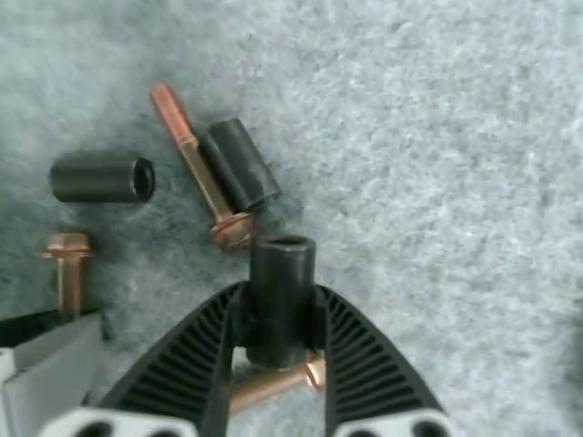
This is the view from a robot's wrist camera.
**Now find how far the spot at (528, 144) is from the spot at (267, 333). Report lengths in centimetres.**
Roughly 11.9 cm.

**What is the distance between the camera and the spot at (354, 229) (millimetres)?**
Roughly 157 mm.

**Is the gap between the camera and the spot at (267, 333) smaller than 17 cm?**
Yes.

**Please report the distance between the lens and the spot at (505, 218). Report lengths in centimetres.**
Roughly 15.3 cm.

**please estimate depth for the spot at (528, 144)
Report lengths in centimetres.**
Roughly 15.5 cm.

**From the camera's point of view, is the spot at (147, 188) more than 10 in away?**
No.

